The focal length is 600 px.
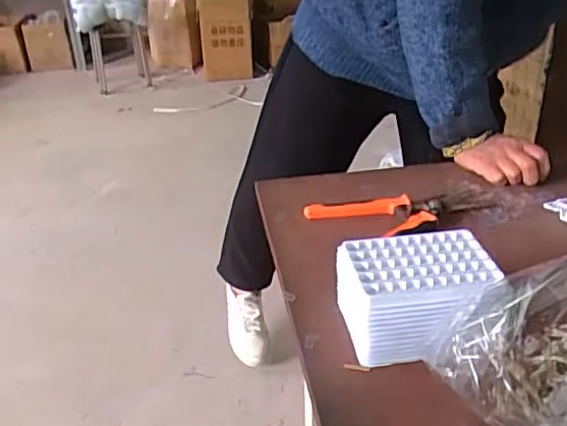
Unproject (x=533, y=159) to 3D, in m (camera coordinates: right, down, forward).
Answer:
(0.332, -0.071, 0.778)

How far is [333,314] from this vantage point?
55.9cm

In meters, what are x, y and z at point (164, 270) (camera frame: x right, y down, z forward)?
(-0.370, 0.179, 1.868)

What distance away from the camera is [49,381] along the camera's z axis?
150.6 cm

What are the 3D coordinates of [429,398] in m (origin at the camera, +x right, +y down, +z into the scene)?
(0.112, 0.143, 0.456)

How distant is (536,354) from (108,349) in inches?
53.12

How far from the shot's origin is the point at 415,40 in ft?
2.700

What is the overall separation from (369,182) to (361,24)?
315 mm

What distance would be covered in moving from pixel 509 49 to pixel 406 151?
1.022 ft

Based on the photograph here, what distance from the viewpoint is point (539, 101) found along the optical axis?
146.1 centimetres

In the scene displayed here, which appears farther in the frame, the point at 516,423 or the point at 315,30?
the point at 315,30

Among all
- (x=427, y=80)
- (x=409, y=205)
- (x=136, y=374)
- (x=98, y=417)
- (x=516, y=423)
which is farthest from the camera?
(x=136, y=374)

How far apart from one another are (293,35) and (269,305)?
2.508 ft

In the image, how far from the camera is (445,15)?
75.5 cm

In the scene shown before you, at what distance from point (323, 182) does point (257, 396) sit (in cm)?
78.1

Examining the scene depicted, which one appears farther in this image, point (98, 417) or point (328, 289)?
point (98, 417)

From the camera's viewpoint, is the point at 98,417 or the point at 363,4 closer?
the point at 363,4

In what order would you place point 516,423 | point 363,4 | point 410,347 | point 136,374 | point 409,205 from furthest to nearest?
point 136,374 → point 363,4 → point 409,205 → point 410,347 → point 516,423

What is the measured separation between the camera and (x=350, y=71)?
105.6 cm

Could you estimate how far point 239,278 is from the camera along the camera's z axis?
145.2 cm

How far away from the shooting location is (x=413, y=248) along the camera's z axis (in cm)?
53.7

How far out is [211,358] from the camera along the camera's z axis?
4.991ft

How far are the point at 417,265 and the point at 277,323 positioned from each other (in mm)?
1084
